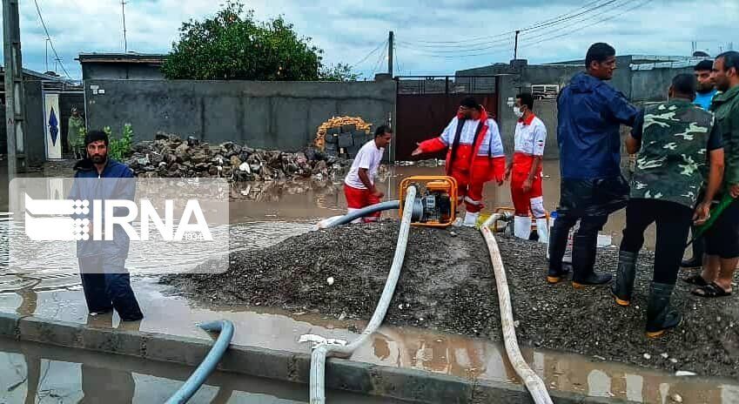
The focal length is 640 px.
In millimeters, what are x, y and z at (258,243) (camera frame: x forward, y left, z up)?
(9031, 1549, -579)

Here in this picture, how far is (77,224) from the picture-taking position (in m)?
5.28

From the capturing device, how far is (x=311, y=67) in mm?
24188

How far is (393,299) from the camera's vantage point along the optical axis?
571 centimetres

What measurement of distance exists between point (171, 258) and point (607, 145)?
523 cm

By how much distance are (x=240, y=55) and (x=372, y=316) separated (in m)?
18.9

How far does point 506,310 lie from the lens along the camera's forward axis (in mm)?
5125

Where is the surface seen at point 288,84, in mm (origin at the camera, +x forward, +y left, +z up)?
(19891, 2497, 3639)

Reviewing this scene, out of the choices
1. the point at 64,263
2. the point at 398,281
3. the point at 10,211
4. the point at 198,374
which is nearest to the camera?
the point at 198,374

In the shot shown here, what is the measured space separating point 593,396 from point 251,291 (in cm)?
333

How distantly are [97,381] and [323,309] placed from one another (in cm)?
196

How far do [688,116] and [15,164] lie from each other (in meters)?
16.0

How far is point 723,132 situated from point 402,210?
3.15 m

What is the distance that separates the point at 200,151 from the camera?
1622 cm

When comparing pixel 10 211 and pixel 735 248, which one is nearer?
pixel 735 248

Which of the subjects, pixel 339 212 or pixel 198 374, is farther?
pixel 339 212

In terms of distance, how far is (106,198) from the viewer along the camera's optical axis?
17.3ft

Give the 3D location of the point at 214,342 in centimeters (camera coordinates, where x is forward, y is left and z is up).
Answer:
(474, 114, -103)

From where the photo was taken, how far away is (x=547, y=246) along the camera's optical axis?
22.3ft

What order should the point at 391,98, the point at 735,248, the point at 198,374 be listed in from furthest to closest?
1. the point at 391,98
2. the point at 735,248
3. the point at 198,374

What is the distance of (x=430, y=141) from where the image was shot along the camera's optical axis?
788 cm

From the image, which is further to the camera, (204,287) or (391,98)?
(391,98)

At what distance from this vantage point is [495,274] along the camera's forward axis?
5.71 m
